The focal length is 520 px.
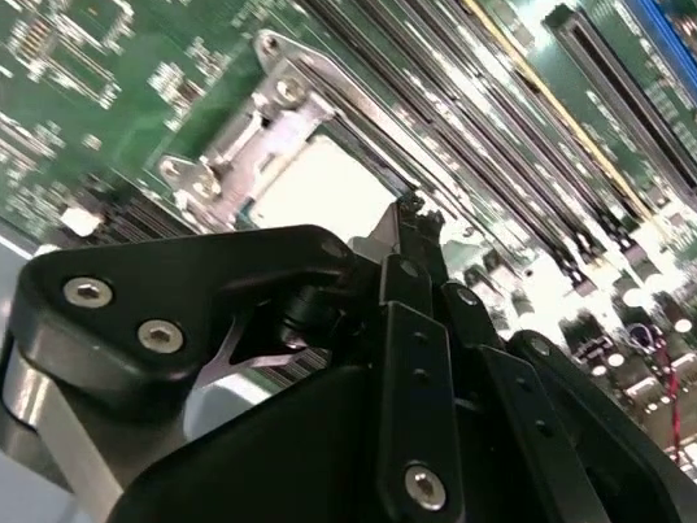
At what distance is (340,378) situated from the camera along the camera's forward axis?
3.44 inches

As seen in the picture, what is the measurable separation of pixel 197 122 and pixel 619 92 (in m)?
0.135

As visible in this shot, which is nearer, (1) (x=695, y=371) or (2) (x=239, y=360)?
(2) (x=239, y=360)

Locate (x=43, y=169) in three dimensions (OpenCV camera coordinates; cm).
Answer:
(-10.9, -3.3, 18.6)

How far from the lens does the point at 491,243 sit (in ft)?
0.637

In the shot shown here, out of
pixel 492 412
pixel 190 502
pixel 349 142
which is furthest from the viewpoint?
pixel 349 142

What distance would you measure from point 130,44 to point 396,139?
0.089 m

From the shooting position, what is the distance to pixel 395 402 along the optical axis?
0.075 metres

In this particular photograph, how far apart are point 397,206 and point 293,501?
0.332 feet

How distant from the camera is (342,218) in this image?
183 mm

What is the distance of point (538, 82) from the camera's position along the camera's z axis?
0.161 meters

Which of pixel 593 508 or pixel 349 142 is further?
pixel 349 142

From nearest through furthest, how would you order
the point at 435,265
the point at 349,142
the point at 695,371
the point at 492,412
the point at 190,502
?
1. the point at 190,502
2. the point at 492,412
3. the point at 435,265
4. the point at 349,142
5. the point at 695,371

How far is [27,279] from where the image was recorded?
7.3 cm

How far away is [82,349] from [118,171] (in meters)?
0.132

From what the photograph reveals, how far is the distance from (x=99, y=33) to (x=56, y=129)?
0.125 feet

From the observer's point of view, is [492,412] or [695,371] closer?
[492,412]

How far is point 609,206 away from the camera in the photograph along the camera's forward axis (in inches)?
7.07

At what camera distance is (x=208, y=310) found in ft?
0.274

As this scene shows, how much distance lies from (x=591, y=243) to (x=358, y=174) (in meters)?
0.087

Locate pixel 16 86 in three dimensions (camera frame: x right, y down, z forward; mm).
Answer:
(-109, -58, 171)

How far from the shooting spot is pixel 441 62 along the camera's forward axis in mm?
158

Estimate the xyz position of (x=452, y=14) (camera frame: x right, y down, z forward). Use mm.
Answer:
(31, -73, 151)
